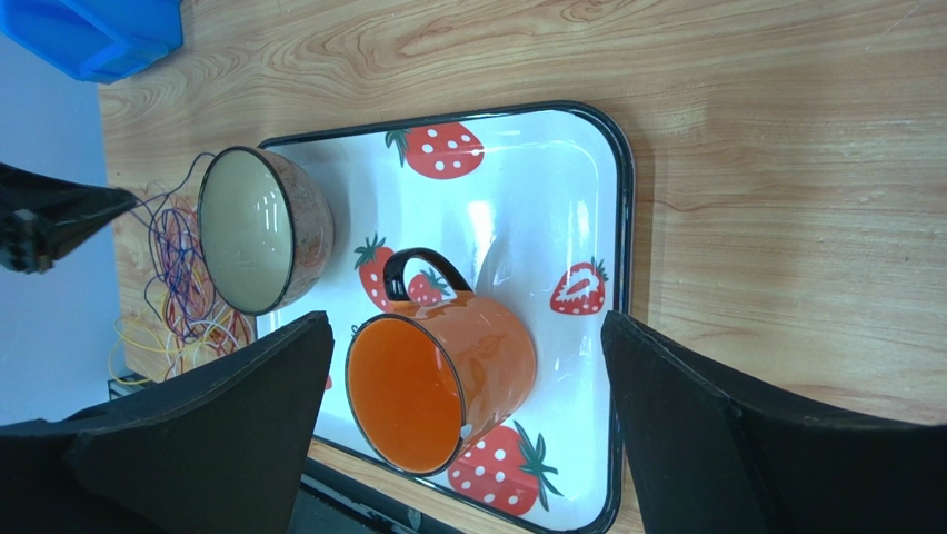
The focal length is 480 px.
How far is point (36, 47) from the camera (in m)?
0.509
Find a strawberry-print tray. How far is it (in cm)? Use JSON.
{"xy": [498, 186], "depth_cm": 30.7}
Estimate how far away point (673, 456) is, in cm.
9.6
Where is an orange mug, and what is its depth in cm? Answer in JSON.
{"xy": [422, 384], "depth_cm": 32.2}
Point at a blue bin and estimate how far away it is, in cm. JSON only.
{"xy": [103, 25], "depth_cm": 44.2}
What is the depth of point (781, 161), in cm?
22.3
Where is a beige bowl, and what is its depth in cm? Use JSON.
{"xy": [265, 214], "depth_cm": 41.2}
